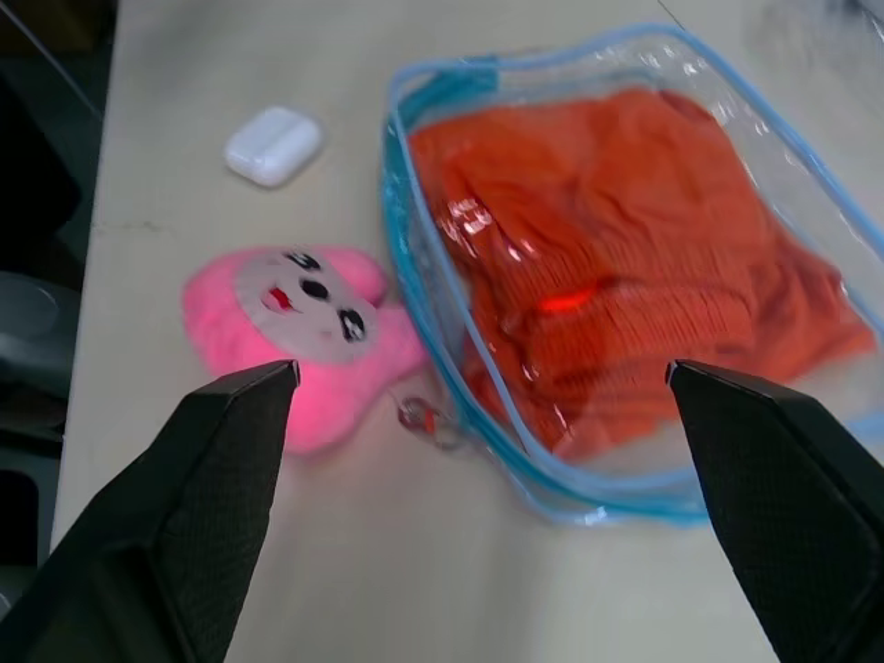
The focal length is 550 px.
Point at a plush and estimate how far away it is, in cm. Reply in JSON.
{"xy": [305, 304], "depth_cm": 20.5}
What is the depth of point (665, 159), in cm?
27.8
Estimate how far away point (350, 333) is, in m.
0.207
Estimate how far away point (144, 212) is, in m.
0.321
